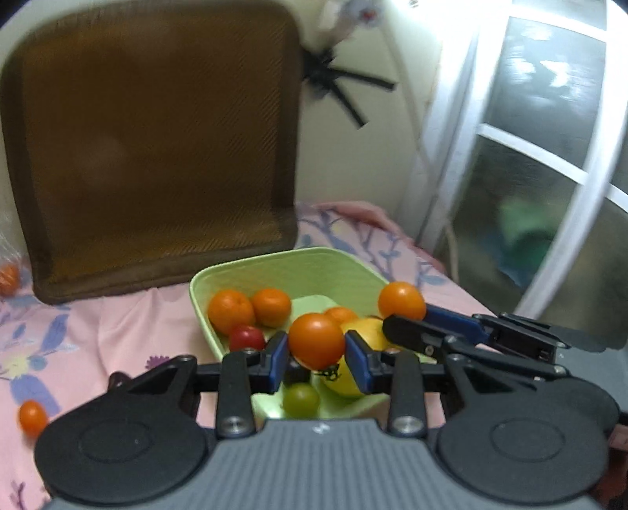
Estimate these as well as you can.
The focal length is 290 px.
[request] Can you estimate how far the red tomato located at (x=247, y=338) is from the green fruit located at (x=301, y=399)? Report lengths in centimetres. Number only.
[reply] 6.5
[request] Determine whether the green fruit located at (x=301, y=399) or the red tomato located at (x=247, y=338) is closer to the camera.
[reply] green fruit
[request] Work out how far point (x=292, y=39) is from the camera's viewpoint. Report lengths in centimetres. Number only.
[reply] 27.5
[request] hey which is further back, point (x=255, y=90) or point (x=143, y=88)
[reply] point (x=255, y=90)
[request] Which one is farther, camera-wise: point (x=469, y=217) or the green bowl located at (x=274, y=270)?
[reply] point (x=469, y=217)
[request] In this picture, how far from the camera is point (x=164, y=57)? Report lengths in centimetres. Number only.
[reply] 21.4
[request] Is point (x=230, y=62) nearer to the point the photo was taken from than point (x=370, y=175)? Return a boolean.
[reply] True
